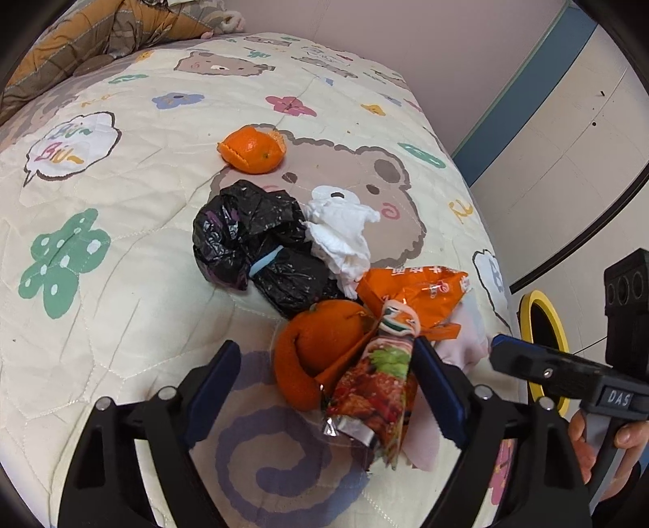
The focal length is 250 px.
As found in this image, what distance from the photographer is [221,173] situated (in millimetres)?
198

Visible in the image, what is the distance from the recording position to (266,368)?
0.127 m

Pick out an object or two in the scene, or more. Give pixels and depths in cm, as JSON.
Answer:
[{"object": "black plastic bag", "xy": [252, 243], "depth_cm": 13.8}, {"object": "bear-print bed cover", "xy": [122, 292], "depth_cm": 11.3}, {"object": "printed snack packet", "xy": [373, 398], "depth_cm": 7.9}, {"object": "crumpled white tissue", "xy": [345, 231], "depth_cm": 13.5}, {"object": "orange snack wrapper", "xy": [418, 297], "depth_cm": 13.4}]

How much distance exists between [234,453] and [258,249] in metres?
0.112

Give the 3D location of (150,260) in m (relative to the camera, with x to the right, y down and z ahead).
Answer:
(-0.112, -0.010, 0.132)

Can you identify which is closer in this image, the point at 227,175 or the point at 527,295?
the point at 227,175

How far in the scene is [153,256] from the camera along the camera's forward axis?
0.134 meters

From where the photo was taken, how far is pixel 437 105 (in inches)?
49.16

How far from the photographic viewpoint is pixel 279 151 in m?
0.213

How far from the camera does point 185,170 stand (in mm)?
185

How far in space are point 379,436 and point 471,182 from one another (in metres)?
1.671

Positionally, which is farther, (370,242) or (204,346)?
(370,242)

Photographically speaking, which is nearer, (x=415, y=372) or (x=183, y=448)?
(x=183, y=448)

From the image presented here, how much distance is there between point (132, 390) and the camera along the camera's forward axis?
3.52 inches

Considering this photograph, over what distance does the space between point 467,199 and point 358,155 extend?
0.214m

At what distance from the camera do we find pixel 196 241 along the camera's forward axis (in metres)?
0.122

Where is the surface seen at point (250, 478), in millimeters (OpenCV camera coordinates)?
(-35, 96, 86)

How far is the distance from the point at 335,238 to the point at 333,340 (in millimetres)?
53
